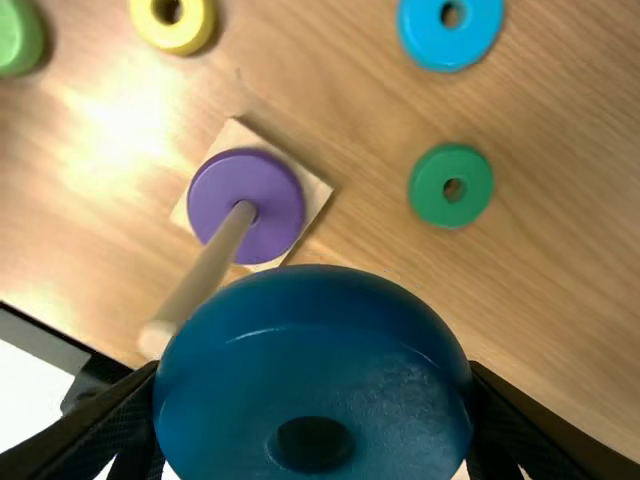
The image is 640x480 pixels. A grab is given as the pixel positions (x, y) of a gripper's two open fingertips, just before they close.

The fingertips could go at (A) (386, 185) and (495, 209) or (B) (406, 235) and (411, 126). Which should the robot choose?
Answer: A

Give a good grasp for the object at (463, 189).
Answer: [[413, 228], [479, 134]]

